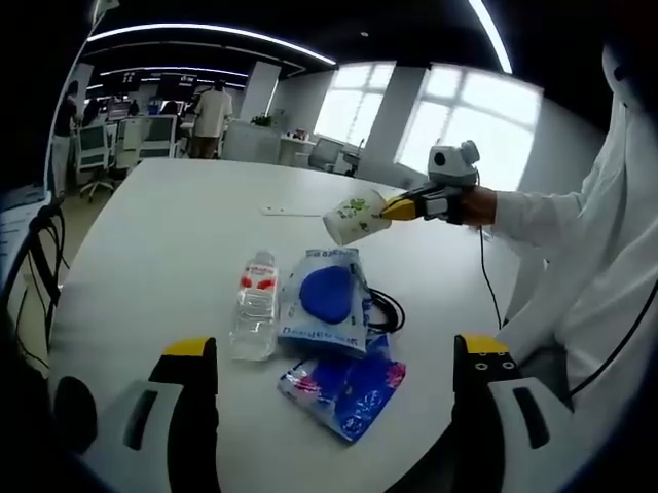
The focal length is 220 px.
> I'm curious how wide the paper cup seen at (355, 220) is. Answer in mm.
57mm.
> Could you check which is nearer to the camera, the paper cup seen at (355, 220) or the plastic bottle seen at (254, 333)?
The plastic bottle.
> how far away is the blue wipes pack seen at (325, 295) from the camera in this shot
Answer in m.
0.302m.
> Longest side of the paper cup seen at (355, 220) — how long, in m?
0.090m.
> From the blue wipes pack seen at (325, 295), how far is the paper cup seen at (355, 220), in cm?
11.3cm.
